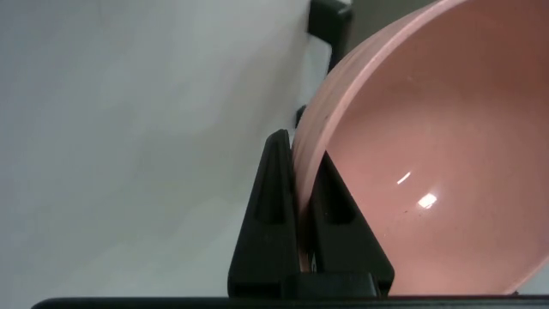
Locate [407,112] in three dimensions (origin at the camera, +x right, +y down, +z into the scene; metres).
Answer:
(0.071, -0.023, 0.148)

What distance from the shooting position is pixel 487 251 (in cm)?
14.9

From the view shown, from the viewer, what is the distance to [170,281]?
0.681ft

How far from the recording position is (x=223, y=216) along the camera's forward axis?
21.2 cm

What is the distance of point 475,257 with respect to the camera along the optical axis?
0.15 metres

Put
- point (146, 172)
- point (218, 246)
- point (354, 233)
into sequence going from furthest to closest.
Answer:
point (218, 246), point (146, 172), point (354, 233)

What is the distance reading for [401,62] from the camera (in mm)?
125

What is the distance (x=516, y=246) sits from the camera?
145mm

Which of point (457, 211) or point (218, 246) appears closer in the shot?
point (457, 211)

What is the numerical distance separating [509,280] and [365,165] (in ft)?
0.31

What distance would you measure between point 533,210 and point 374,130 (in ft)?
0.30

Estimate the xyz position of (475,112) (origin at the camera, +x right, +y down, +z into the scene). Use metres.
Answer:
(0.107, -0.023, 0.146)

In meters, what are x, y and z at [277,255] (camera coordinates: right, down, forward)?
(0.001, 0.024, 0.068)

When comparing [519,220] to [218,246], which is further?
[218,246]

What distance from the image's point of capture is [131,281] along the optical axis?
0.17m

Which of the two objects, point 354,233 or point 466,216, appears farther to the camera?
point 466,216

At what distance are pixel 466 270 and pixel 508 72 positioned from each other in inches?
4.07

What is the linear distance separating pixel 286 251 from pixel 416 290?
11.6cm

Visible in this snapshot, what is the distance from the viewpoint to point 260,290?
0.205ft

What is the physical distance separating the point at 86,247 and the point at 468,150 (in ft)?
0.67

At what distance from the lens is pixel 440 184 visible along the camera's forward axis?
160 millimetres

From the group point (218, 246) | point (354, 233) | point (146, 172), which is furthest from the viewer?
point (218, 246)

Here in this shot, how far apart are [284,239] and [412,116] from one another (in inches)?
4.49
